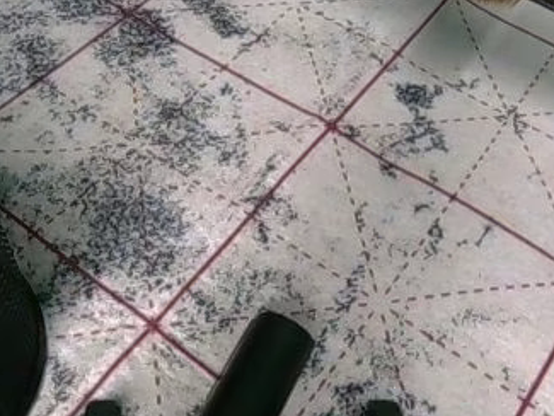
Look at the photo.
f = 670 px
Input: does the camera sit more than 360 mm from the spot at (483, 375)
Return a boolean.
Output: false
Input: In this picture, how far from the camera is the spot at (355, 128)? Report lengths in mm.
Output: 251 mm
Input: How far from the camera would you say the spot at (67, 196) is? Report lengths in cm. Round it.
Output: 22 cm
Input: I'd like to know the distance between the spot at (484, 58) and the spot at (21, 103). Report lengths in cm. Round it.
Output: 18 cm
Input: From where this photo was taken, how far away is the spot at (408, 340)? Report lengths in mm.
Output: 206 mm
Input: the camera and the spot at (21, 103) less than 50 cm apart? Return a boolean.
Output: true
